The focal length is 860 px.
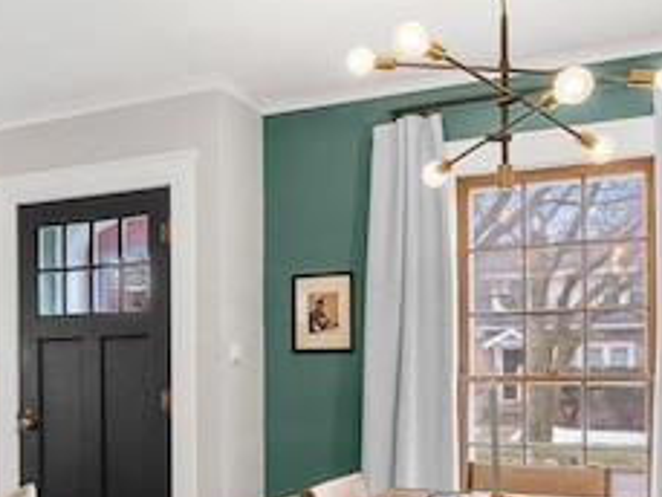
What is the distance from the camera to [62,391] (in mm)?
4411

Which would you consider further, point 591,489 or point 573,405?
point 573,405

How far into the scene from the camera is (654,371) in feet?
13.2

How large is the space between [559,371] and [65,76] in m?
2.67

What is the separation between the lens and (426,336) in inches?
166

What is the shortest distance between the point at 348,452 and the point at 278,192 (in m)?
1.40

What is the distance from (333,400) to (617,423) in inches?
50.4

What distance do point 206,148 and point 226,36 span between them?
66 cm

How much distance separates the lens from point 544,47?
4.19 m

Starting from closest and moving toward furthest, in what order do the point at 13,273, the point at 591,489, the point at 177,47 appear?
1. the point at 591,489
2. the point at 177,47
3. the point at 13,273

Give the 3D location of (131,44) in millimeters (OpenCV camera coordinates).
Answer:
(-874, -867, 3767)

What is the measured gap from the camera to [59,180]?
4.50 metres

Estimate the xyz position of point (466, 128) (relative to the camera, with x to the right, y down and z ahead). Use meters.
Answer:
(0.60, -0.54, 4.39)

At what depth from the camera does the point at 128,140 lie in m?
4.39

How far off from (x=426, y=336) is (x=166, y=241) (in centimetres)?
134

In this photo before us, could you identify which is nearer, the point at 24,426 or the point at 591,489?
the point at 591,489

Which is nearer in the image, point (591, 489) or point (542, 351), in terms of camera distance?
point (591, 489)

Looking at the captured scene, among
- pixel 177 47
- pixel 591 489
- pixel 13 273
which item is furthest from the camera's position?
pixel 13 273

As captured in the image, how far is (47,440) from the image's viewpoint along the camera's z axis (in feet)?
14.5

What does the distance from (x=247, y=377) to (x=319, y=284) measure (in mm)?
599

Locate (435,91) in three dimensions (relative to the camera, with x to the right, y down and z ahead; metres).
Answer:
(0.46, -0.73, 4.46)

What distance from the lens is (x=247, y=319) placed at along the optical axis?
4.42 metres

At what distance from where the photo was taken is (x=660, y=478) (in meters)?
3.84
